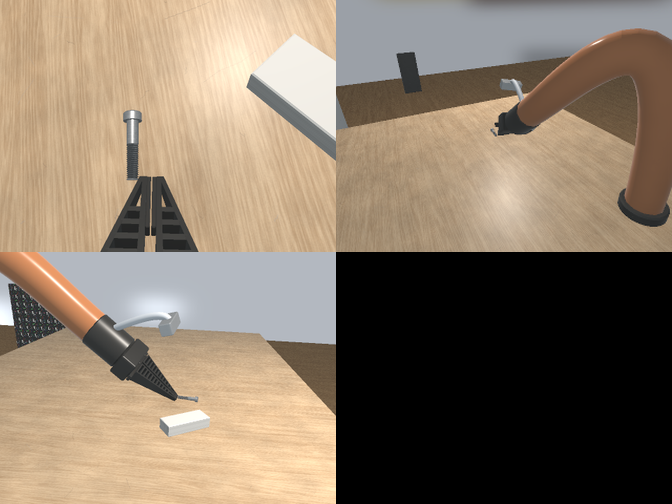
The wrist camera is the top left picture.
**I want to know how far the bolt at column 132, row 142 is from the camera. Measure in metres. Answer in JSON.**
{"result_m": 0.158}

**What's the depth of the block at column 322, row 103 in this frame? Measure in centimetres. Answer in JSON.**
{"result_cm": 13.6}

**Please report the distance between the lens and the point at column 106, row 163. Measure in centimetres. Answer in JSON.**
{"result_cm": 16.7}

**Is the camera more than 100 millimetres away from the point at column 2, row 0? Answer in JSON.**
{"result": true}

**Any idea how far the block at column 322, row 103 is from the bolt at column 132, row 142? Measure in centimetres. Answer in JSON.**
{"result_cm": 10.7}

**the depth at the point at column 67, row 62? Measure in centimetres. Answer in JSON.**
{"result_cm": 19.4}

